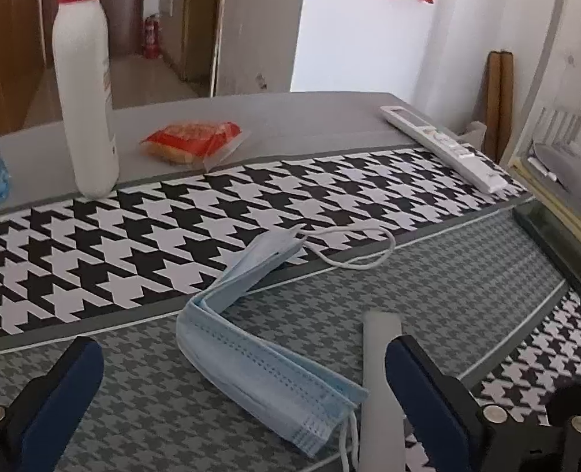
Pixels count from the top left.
| less depth (the pale strip at (379,413) vs point (373,255)) | the pale strip at (379,413) |
| less depth (the blue face mask at (269,372) vs the table at (137,251)) | the blue face mask |
| less depth (point (468,52) vs point (33,4)) | point (468,52) |
| less depth (point (357,303) vs point (107,358)) | point (107,358) |
| less depth (point (270,470) vs point (491,54)) | point (270,470) |
